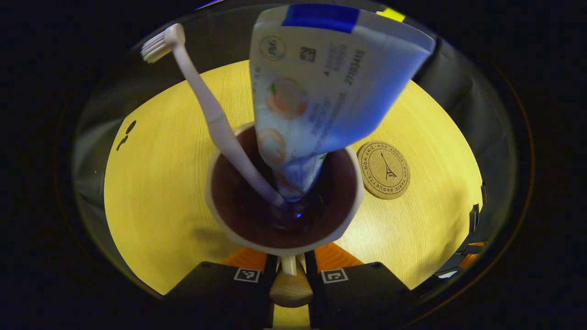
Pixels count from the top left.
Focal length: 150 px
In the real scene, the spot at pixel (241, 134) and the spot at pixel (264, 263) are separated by 102mm, point to point.
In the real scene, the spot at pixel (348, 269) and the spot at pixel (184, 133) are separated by 301mm, point to point.
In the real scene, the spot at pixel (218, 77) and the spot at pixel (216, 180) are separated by 356mm, point to point.
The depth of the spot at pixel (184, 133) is 202mm.
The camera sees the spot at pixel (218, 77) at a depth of 266mm.
